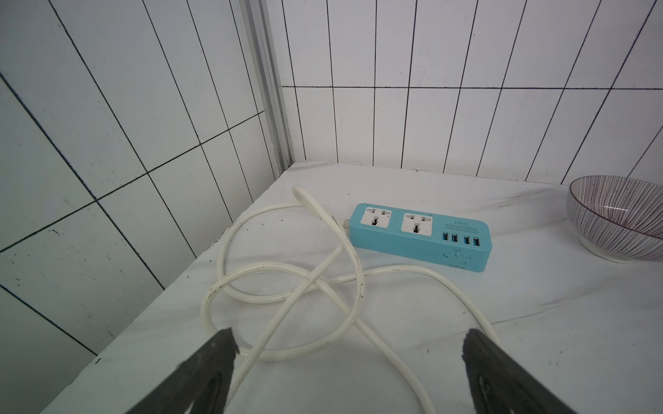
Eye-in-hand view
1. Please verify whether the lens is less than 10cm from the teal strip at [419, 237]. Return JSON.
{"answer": false}
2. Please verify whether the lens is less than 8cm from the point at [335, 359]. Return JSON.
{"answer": false}
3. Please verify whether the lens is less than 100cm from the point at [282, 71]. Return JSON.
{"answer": true}
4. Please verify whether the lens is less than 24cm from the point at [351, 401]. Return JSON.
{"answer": true}
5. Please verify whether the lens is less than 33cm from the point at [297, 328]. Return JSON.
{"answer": true}
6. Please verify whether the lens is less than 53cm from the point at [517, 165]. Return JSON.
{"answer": true}
